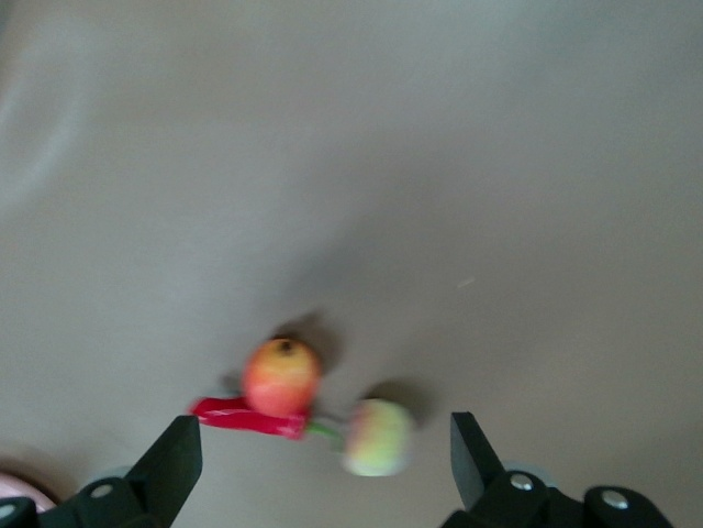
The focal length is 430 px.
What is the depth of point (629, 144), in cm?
34.8
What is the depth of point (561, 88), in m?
0.34
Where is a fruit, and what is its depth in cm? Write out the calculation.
Pixel: (281, 373)
Endpoints: (272, 415), (291, 339)
Apparent size = sqrt((291 - 272)^2 + (415 - 339)^2) = 78 px
Actual size ≈ 7.9 cm
Depth = focal length * actual size / apparent size = 430 * 7.9 / 78 = 43.6 cm
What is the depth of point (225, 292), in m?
0.46
